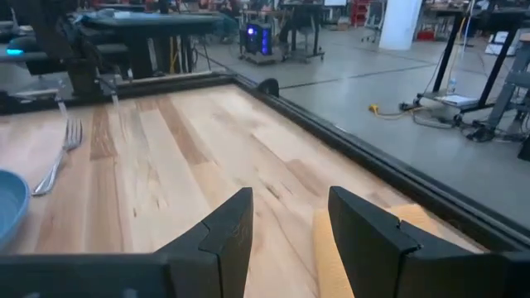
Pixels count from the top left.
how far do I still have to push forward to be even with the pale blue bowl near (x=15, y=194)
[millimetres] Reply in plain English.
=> Close to 169 mm.
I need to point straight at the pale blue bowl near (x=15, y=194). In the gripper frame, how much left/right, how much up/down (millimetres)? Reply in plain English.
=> You'd move 295 mm to the left and 97 mm down.
